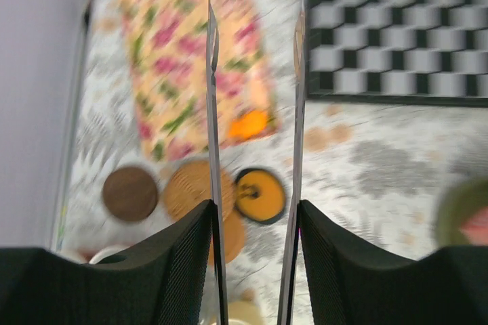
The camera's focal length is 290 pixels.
Could you estimate how far the wicker coaster at [187, 189] is from the camera?

17.2 inches

Could you estimate how far the dark wooden coaster at [129, 187] is from the camera?

17.5 inches

Could you estimate how far the smiley coaster at [261, 196] is from the camera?

17.3 inches

Quick one: is the smiley coaster at [261, 196] under 5 inches wide? (Y/N)

Y

Is the breadth of the dark wooden coaster at [129, 187] smaller than 5 inches? (Y/N)

Y

